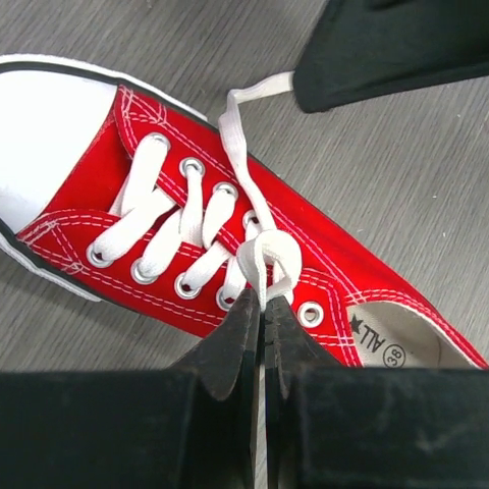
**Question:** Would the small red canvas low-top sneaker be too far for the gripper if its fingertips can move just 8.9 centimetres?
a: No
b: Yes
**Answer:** a: No

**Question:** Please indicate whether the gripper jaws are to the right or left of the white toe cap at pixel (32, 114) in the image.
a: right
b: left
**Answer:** a: right

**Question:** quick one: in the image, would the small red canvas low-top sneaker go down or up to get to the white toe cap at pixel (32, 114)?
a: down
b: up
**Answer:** b: up

